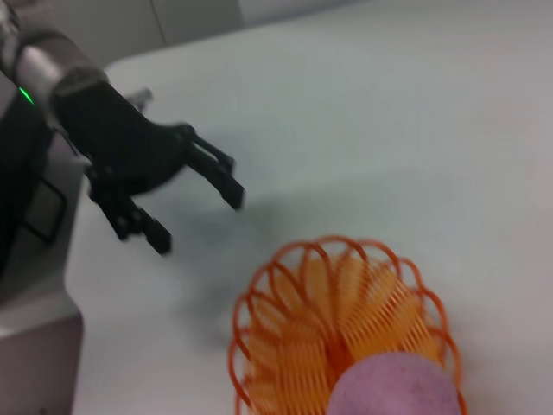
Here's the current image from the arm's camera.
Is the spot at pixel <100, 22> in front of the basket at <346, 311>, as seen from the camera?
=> no
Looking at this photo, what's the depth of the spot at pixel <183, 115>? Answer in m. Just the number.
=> 0.597
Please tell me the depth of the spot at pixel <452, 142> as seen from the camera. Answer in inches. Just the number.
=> 18.7
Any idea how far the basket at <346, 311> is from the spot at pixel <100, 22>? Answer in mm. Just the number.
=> 989
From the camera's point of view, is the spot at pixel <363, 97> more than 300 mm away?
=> yes
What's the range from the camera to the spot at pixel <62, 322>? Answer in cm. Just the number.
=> 68.9
